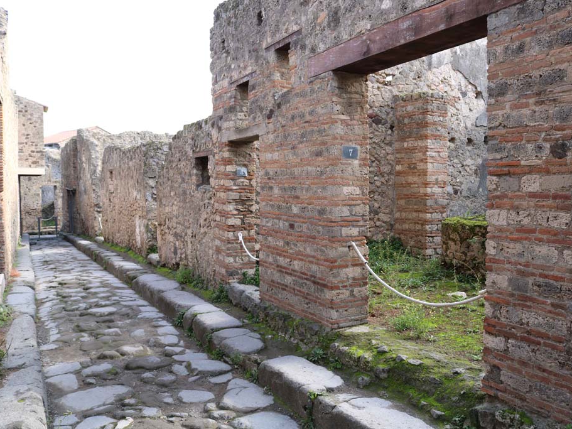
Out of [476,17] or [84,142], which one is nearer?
[476,17]

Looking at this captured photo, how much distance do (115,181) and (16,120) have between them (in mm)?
3136

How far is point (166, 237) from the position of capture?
30.6 ft

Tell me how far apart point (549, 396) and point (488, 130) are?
5.22 feet

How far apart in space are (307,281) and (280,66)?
2501mm

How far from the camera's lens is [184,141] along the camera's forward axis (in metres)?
8.43

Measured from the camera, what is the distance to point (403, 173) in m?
8.37

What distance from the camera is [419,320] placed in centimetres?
447

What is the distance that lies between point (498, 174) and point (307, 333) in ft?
8.05

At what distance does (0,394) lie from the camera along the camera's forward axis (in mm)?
3517

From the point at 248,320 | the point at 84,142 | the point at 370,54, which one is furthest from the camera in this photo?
the point at 84,142

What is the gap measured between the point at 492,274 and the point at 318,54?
265 cm

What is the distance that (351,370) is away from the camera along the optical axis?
4.03 meters

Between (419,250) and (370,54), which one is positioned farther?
(419,250)

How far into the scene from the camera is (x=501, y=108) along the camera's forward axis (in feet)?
9.71

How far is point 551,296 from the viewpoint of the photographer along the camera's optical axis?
2.75m

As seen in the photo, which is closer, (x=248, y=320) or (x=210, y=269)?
(x=248, y=320)

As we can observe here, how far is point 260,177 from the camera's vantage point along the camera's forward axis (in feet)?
19.0

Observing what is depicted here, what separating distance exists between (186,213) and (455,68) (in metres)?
5.55

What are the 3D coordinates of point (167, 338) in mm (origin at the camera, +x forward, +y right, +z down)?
(5831, -1412, 1486)

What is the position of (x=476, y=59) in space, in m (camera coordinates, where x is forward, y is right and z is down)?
(9.17, 3.57, -2.91)

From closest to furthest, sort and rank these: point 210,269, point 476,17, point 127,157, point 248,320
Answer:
point 476,17 < point 248,320 < point 210,269 < point 127,157

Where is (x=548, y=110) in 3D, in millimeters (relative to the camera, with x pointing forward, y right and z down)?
(2747, 1474, -585)
